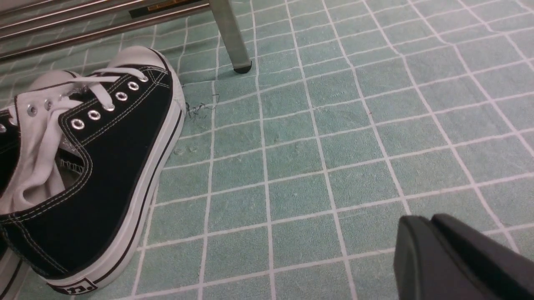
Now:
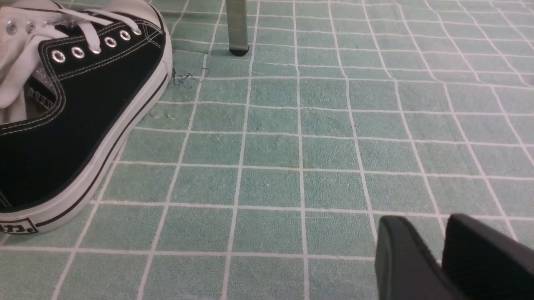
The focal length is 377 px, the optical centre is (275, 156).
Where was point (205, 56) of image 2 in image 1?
[212, 82]
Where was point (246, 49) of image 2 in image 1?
[249, 64]
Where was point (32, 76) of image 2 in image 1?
[60, 148]
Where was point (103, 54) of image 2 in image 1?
[117, 109]
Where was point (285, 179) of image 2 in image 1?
[311, 185]
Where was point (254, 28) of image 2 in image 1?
[253, 41]
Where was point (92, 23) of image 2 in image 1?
[102, 83]
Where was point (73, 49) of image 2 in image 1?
[89, 113]
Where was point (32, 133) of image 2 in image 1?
[69, 202]
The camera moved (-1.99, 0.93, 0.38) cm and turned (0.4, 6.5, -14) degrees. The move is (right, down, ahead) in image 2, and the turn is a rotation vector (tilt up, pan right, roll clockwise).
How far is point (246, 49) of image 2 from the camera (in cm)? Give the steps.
Same point in image 1: (249, 64)
Lens distortion: small
Without the rotation = (249, 64) rotated by (-0.4, -6.5, 14) degrees = (229, 57)
Parallax in x = 229 − 246 = -17 px
Pixels from centre = 229 − 275 = -46 px
Depth = (focal length × move right − pixels from centre × move ahead) ÷ parallax = (377 × (-1.99) − (-46) × 0.38) ÷ (-17) = (-750.23 − (-17.48)) ÷ (-17) = -732.75 ÷ (-17) = 43.1 cm
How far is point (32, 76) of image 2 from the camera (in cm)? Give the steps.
Same point in image 1: (60, 148)
Lens distortion: small
Without the rotation = (60, 148) rotated by (-0.4, -6.5, 14) degrees = (9, 89)
Parallax in x = 9 − 32 = -23 px
Pixels from centre = 9 − 275 = -266 px
Depth = (focal length × move right − pixels from centre × move ahead) ÷ parallax = (377 × (-1.99) − (-266) × 0.38) ÷ (-23) = (-750.23 − (-101.08)) ÷ (-23) = -649.15 ÷ (-23) = 28.2 cm
